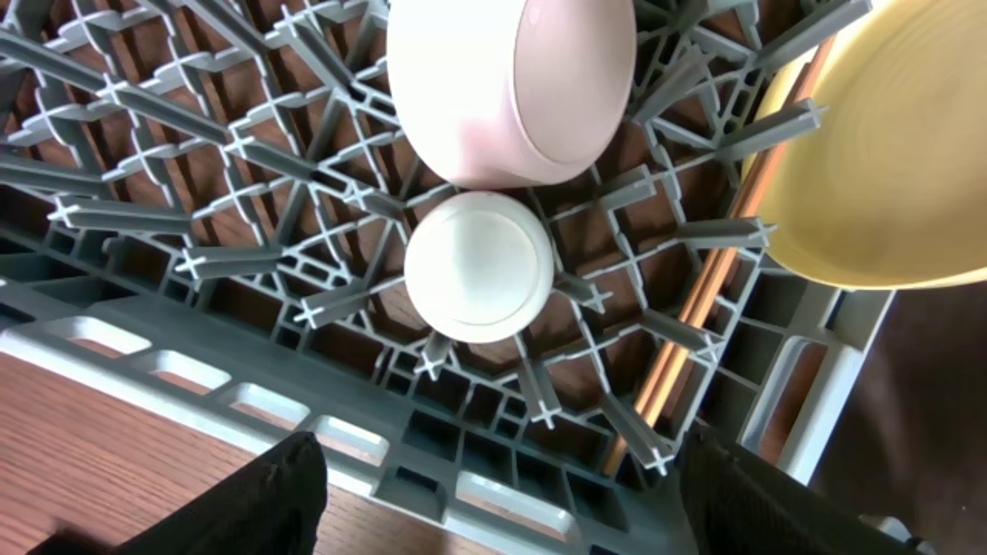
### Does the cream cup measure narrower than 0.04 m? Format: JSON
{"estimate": false}

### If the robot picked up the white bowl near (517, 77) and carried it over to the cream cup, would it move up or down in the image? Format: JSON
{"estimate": "down"}

